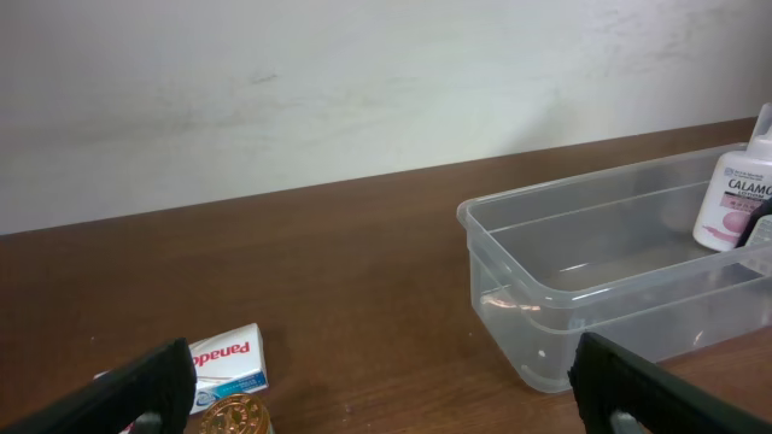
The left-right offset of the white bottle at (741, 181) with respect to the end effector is 31.9 cm to the right.
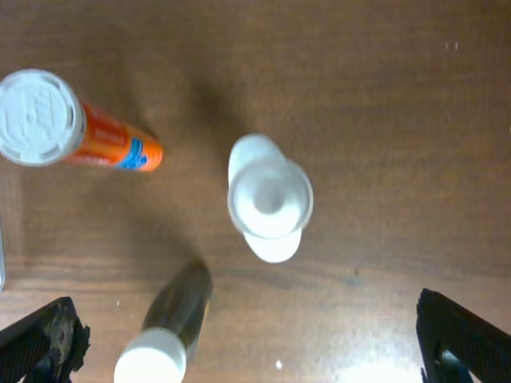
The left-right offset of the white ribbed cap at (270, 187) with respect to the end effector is 1.3 cm to the right.
